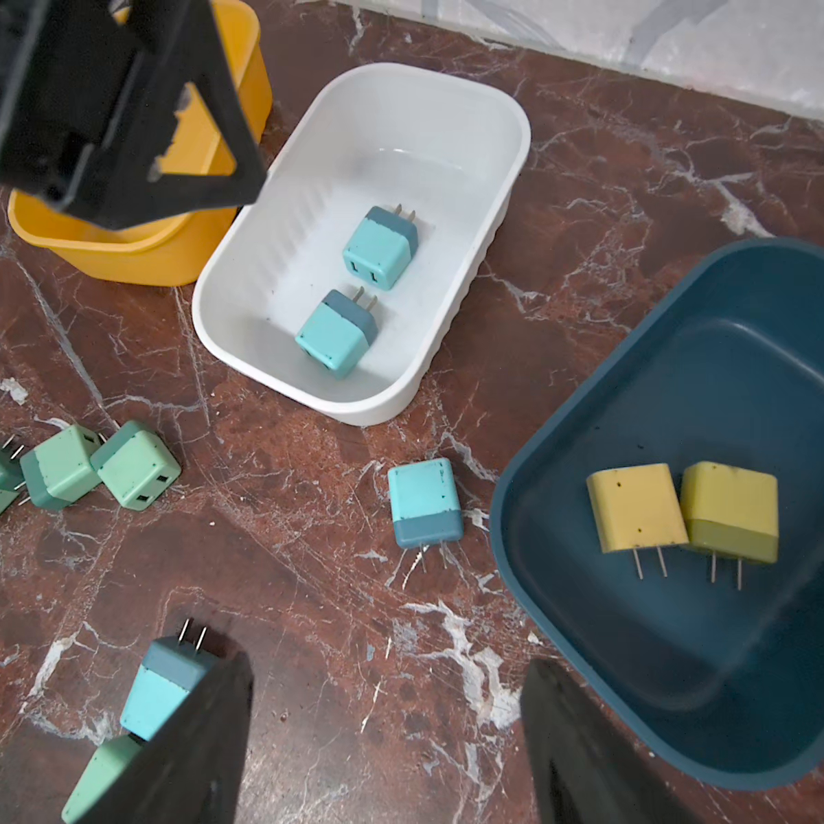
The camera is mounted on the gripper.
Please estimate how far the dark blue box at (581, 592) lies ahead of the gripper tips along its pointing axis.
The along-axis distance from the fingertips to the dark blue box at (581, 592) works out to 14.0 cm.
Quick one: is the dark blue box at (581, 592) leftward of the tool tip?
nope
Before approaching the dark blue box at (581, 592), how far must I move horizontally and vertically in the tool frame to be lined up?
Aligning the claw with the dark blue box at (581, 592) in gripper coordinates takes 11.6 cm to the right and 12.1 cm down.
